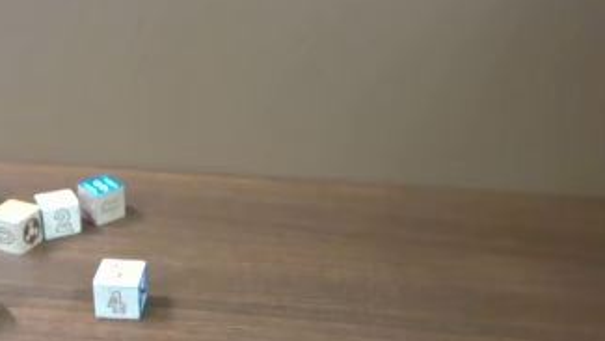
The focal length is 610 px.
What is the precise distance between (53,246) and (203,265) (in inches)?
4.91

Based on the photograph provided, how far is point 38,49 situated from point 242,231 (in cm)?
27.4

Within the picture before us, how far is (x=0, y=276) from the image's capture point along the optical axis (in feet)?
1.432

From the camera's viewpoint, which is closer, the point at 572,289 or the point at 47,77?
the point at 572,289

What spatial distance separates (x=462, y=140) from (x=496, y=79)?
0.070m

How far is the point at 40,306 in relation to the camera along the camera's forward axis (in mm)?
409

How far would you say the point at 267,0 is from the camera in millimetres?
570

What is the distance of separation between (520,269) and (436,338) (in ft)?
0.442

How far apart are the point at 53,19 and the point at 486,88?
0.430 meters

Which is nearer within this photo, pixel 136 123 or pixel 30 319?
pixel 30 319

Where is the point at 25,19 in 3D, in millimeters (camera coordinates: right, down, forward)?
(-267, -145, 571)

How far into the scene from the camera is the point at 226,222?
0.541m

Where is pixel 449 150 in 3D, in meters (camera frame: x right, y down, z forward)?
(0.153, -0.021, 0.637)

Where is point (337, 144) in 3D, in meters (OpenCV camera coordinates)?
(0.036, -0.027, 0.631)

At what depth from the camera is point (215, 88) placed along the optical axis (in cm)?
60.3

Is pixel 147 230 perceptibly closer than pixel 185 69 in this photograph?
Yes

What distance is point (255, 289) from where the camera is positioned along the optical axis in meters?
0.450

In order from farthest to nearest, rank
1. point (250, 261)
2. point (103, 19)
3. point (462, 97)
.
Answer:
point (462, 97), point (103, 19), point (250, 261)

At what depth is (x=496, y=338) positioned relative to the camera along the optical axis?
42.3 cm

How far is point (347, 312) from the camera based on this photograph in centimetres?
43.5

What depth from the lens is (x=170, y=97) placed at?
60.6cm

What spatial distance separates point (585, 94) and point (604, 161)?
8.1 centimetres

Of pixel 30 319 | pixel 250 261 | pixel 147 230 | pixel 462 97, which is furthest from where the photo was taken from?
pixel 462 97
